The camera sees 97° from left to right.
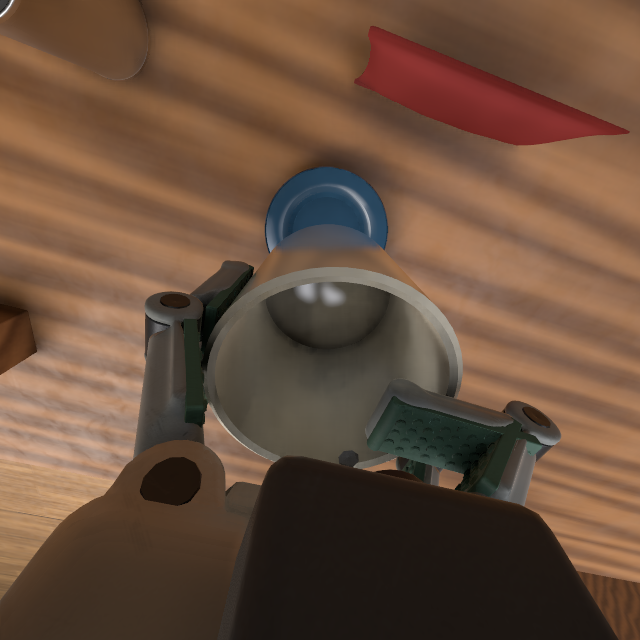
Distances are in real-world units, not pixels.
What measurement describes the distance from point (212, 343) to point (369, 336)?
0.108 meters

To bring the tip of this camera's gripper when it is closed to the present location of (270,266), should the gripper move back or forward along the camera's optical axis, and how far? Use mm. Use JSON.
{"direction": "back", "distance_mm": 42}

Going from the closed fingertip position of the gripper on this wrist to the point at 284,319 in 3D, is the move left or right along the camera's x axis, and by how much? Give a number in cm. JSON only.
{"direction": "left", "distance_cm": 2.0}

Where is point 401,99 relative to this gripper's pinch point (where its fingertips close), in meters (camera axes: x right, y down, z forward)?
(0.053, -0.152, 0.044)

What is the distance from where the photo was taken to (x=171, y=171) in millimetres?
245

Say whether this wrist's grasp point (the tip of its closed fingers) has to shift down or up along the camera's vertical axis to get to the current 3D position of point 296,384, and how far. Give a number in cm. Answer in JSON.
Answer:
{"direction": "down", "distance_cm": 2.1}

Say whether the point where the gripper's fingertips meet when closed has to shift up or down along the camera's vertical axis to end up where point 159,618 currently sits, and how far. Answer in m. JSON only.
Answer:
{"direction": "down", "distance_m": 0.019}

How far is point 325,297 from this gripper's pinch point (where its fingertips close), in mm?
38

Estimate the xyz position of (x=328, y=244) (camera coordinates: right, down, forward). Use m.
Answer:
(0.003, -0.027, 0.099)

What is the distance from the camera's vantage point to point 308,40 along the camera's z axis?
0.665 ft

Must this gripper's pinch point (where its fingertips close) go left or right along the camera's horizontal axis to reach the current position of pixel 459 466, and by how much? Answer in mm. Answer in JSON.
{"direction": "right", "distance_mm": 44}

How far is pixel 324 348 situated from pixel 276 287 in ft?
0.357

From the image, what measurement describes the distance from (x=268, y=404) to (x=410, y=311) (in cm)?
7.4

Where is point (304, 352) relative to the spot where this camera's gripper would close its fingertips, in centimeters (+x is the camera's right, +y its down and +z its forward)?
(-0.8, 0.7, 3.6)

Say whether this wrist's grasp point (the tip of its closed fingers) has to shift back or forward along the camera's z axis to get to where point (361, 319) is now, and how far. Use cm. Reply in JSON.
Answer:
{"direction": "forward", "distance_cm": 3.4}

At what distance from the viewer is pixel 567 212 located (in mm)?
252

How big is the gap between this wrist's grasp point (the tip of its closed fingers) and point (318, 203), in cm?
16.2

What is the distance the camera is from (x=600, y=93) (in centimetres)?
21.2

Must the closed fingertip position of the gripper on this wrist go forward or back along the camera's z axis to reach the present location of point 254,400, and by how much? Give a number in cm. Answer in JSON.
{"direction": "back", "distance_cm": 1.8}

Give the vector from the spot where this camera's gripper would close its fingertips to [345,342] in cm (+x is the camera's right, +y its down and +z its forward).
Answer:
(1.7, 0.2, 4.2)
